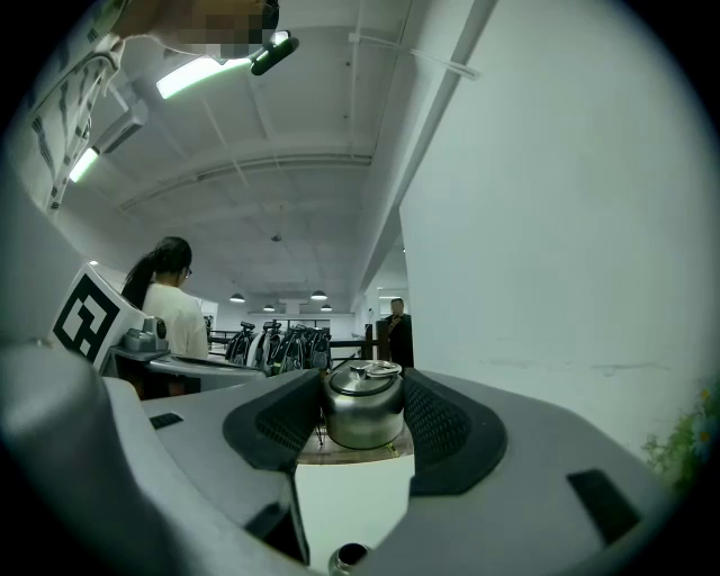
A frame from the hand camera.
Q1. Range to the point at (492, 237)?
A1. Roughly 0.444 m.

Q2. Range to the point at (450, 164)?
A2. Roughly 0.590 m.

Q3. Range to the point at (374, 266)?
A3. Roughly 2.632 m.

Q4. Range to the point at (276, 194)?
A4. Roughly 2.692 m.

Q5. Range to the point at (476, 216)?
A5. Roughly 0.500 m.

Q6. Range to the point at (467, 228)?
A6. Roughly 0.554 m.

